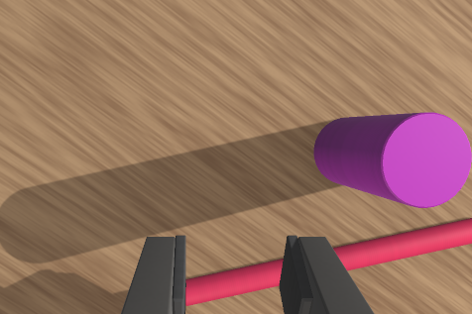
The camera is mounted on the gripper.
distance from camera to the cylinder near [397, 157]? 9.6 cm
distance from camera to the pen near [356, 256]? 13.5 cm
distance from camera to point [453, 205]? 14.4 cm
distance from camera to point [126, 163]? 13.3 cm
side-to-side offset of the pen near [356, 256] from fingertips Right: 3.7 cm
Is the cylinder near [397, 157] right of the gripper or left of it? Right
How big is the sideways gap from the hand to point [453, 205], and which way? Right: 7.0 cm
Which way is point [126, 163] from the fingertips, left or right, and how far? Left: 2.9 cm
